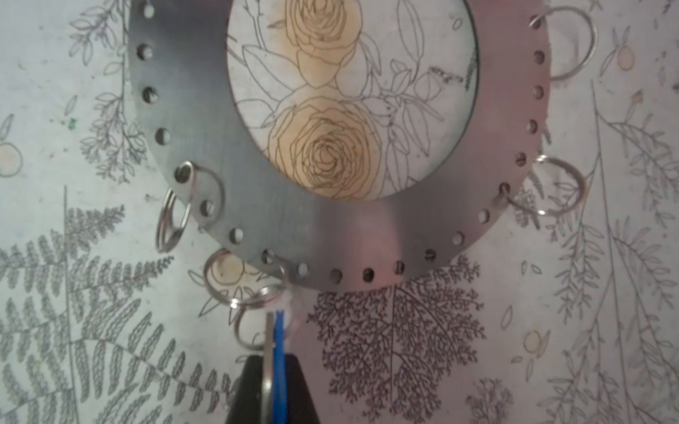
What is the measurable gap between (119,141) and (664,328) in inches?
8.41

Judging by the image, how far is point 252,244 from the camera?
0.347 ft

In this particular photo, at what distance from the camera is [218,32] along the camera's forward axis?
96 millimetres

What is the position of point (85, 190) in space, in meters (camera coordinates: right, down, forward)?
(-0.071, -0.005, 0.086)

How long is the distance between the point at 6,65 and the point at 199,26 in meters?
0.053

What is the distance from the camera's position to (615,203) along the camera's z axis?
0.517 feet

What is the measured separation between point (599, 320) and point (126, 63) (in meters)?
0.188

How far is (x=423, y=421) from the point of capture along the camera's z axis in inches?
5.26

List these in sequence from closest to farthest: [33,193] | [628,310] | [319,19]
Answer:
[33,193], [319,19], [628,310]

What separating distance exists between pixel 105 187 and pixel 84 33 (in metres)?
0.041

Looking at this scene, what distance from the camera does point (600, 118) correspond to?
0.152 m

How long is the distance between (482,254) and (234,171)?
0.091 m

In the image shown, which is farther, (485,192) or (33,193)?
(485,192)

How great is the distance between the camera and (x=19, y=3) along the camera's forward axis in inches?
2.97

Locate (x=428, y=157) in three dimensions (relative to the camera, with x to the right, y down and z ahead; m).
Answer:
(0.029, -0.018, 0.126)

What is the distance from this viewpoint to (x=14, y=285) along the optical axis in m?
0.082

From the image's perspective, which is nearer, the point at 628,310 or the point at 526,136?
the point at 526,136

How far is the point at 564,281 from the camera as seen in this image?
15.1cm

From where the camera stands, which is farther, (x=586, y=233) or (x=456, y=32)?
(x=586, y=233)

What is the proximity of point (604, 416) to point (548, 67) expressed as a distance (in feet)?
0.414

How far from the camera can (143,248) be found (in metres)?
0.094

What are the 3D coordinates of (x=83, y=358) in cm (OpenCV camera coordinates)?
(-7.2, 3.9, 9.1)

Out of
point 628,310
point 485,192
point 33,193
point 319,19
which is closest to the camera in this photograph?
point 33,193
